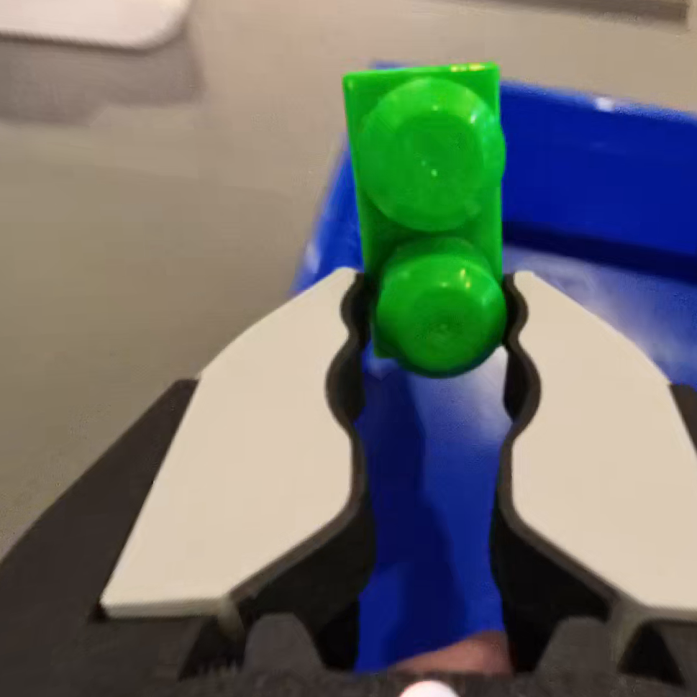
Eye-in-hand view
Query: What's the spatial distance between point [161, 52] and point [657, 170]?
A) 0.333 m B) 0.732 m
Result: A
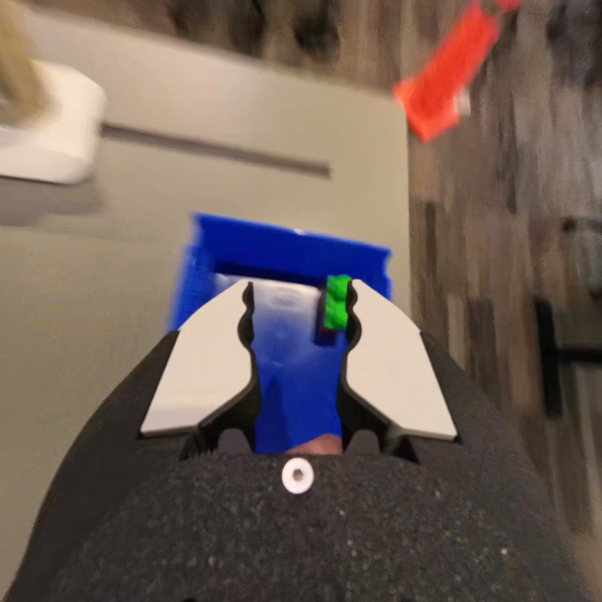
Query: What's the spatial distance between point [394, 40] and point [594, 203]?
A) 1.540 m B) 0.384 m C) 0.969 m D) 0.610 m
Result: A
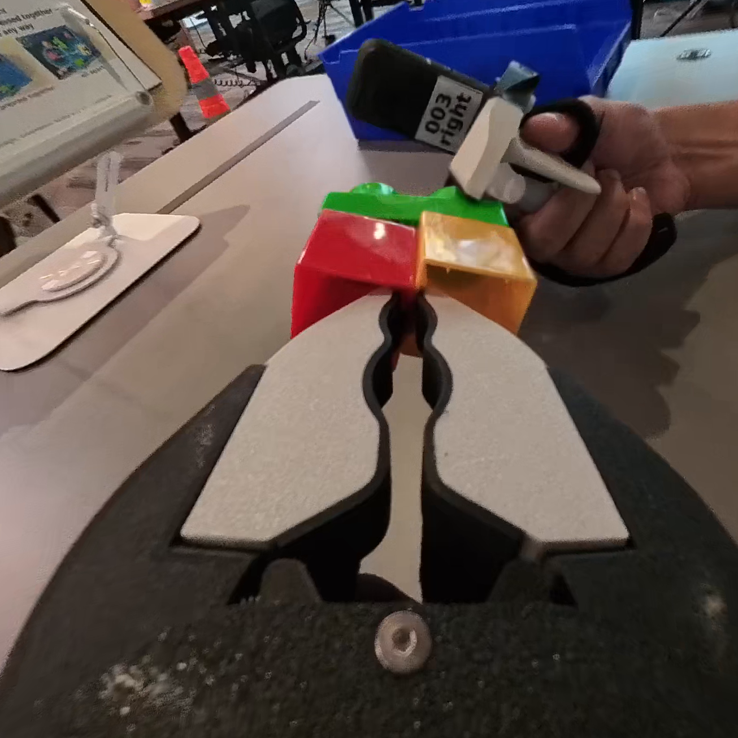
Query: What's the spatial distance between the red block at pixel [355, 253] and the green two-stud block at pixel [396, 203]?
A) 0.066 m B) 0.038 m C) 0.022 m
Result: B
